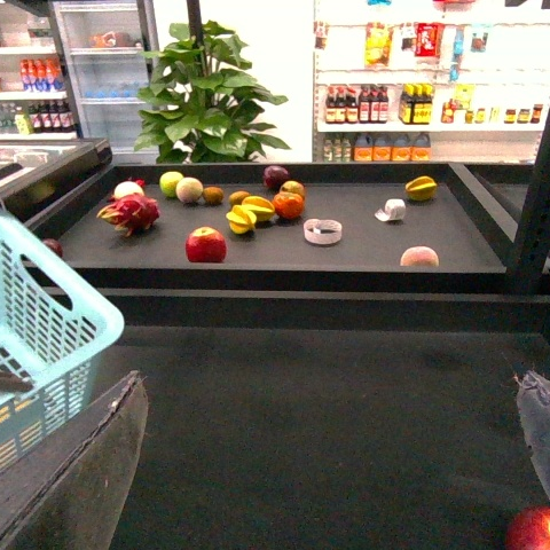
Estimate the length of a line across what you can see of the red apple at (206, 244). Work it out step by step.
Real size: about 9.0 cm
Edges: (186, 244), (226, 244)
Size in the image = 226 - 186 = 40 px
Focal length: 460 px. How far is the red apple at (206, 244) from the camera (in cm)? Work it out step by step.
Depth = focal length * real size / size in the image = 460 * 9.0 / 40 = 103.5 cm
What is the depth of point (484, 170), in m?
1.488
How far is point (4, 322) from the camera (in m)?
0.647
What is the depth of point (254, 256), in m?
1.095
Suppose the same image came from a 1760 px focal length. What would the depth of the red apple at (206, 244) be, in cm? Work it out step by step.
Depth = focal length * real size / size in the image = 1760 * 9.0 / 40 = 396.0 cm
